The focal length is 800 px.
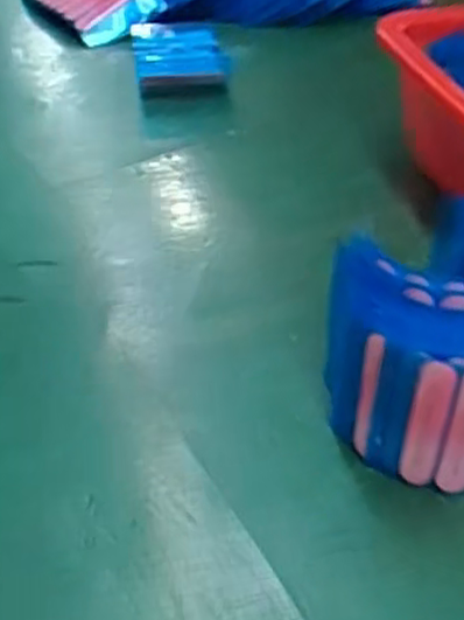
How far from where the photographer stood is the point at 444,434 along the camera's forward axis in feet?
0.79

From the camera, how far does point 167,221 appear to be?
15.13 inches

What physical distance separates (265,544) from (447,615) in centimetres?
5.8

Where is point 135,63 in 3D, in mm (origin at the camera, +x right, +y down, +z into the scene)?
(-62, -155, 539)

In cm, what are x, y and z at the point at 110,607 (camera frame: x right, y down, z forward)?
(-3.5, 8.6, 22.2)

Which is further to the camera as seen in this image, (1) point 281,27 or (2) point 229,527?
(1) point 281,27

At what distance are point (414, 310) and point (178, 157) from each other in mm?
219

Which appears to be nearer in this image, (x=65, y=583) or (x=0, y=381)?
(x=65, y=583)

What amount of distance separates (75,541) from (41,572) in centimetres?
1.5

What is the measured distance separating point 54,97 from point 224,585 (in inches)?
14.52

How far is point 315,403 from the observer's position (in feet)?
0.96

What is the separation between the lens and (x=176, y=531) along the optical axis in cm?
24.4

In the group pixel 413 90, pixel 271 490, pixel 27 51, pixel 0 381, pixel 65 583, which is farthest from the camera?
pixel 27 51

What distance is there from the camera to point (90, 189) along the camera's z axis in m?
0.42

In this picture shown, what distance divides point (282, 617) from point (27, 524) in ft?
0.28

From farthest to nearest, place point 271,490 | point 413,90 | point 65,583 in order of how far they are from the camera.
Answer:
point 413,90, point 271,490, point 65,583

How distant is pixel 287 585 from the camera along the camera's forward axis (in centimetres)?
22.8

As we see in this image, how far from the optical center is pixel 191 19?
575 millimetres

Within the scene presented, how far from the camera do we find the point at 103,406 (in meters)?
0.29

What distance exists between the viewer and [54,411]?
0.938ft

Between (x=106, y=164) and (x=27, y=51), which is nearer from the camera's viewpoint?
(x=106, y=164)

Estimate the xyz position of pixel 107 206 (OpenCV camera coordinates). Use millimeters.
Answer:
(-60, -49, 400)

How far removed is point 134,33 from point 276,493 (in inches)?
16.10
